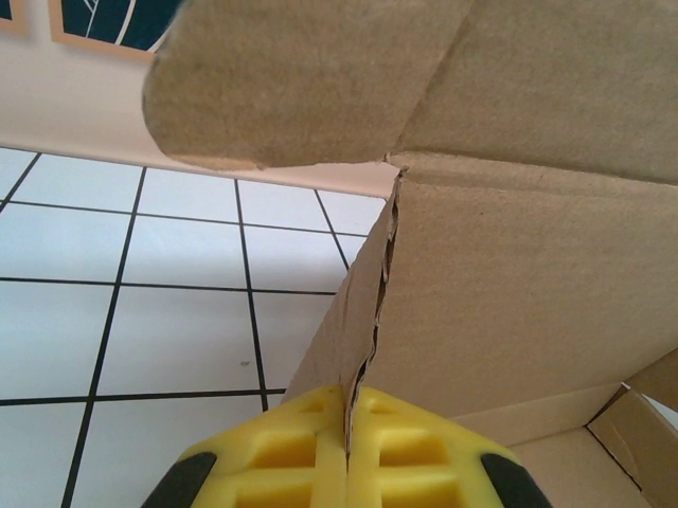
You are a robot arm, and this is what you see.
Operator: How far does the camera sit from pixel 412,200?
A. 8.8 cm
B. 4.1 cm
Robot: A
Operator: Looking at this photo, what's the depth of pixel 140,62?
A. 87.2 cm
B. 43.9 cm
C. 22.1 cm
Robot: B
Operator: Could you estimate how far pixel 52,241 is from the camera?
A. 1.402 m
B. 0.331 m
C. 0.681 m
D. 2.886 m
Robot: B
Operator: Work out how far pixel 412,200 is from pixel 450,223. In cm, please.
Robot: 1.6 cm
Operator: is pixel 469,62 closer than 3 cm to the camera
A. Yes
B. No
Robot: B
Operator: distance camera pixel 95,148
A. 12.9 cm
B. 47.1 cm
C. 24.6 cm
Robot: B
